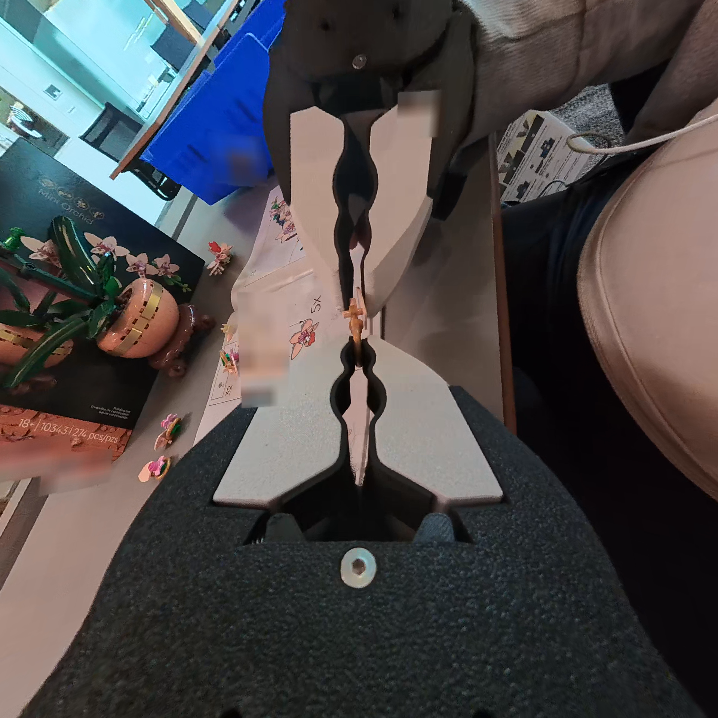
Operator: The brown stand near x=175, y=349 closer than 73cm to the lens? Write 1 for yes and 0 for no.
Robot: 1
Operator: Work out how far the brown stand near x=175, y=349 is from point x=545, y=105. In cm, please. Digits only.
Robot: 35.4
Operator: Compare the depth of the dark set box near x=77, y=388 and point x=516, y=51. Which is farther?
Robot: dark set box near x=77, y=388
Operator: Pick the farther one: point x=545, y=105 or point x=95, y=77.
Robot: point x=95, y=77
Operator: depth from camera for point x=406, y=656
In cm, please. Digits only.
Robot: 4.1
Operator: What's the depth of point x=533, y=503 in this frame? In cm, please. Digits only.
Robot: 6.2
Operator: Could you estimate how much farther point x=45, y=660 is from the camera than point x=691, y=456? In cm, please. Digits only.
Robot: 10.5
